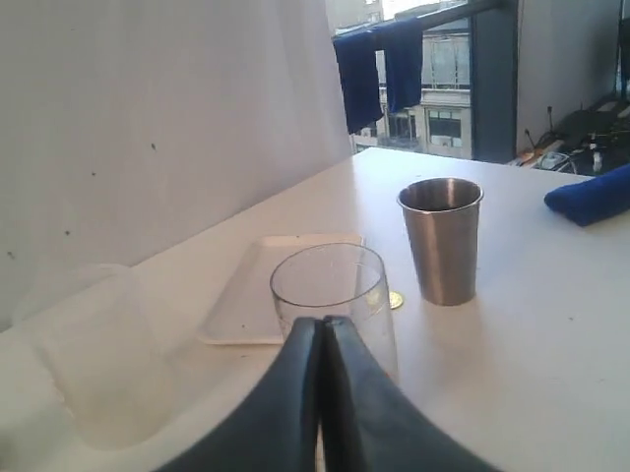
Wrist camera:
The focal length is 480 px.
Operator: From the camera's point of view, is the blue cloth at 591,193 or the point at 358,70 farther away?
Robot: The point at 358,70 is farther.
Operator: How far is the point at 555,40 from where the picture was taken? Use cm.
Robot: Around 253.0 cm.
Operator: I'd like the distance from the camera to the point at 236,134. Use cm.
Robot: Around 85.8 cm.
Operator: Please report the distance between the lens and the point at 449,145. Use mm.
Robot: 2626 mm.
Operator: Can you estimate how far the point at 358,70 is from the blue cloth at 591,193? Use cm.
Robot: Estimated: 114.6 cm.
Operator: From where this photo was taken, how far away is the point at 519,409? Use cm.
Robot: It's about 39.2 cm away.
